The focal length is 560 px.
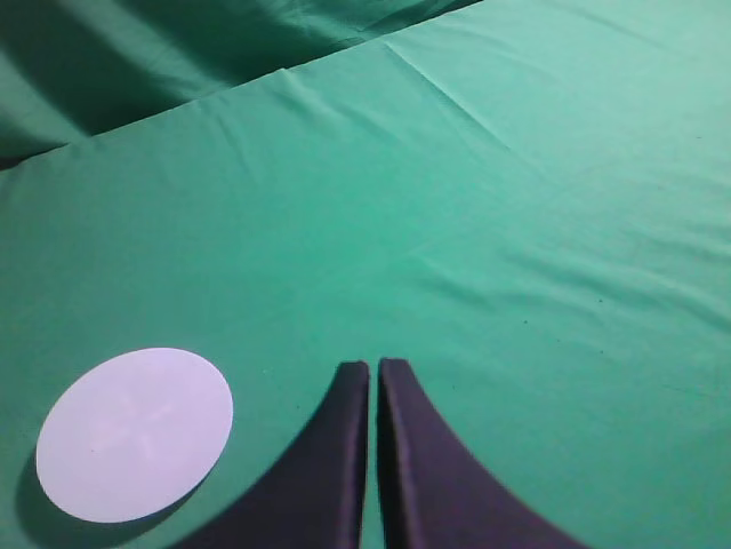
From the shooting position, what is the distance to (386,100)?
615 mm

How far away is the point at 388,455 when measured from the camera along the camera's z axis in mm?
90

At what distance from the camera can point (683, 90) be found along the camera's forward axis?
542mm

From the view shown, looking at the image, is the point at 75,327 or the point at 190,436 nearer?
the point at 190,436

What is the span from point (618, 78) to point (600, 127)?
0.295ft

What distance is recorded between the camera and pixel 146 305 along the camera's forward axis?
44.9cm

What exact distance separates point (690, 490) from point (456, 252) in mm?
214

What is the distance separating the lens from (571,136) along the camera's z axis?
0.52m

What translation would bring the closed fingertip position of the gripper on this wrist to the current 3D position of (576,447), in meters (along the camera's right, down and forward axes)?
(0.116, 0.076, 0.198)

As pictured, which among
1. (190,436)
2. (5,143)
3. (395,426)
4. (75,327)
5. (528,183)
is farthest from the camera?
(5,143)

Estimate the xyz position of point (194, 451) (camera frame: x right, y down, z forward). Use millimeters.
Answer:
(-105, 120, 348)

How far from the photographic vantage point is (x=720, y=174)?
1.489 feet

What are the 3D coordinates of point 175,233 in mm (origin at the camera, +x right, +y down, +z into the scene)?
(-171, -20, 507)

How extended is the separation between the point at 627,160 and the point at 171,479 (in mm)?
426

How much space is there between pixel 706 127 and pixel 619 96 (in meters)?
0.09

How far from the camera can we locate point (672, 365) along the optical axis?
345 millimetres

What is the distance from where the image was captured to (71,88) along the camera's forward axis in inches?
25.34

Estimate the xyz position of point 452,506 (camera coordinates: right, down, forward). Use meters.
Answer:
(0.011, 0.030, 0.069)

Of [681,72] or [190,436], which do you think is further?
[681,72]

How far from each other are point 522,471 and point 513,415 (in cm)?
3.4

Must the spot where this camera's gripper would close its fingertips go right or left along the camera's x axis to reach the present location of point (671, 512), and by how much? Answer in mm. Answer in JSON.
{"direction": "right", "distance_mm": 153}

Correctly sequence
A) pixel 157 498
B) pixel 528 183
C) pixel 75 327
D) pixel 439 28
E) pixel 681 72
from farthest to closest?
pixel 439 28
pixel 681 72
pixel 528 183
pixel 75 327
pixel 157 498

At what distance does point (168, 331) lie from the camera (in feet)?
1.40

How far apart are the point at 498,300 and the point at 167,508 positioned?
9.81 inches

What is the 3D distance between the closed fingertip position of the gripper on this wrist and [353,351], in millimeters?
269

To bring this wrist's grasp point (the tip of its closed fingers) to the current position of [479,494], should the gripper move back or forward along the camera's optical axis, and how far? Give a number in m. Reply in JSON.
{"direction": "back", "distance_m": 0.049}

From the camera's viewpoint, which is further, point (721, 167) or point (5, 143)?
point (5, 143)
